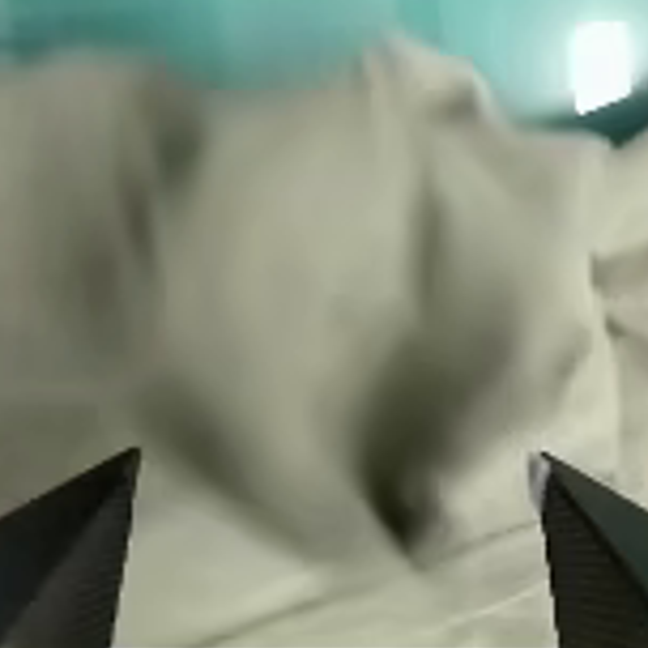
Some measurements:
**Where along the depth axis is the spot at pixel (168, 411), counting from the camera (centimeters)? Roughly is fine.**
26 centimeters

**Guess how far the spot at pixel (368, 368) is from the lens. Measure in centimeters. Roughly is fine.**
28 centimeters

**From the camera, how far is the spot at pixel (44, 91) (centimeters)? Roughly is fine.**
24 centimeters

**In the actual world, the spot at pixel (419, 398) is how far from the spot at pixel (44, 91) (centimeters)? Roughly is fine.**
13 centimeters

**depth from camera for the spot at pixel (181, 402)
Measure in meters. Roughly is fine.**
0.26 meters

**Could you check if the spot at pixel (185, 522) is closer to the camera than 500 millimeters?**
Yep

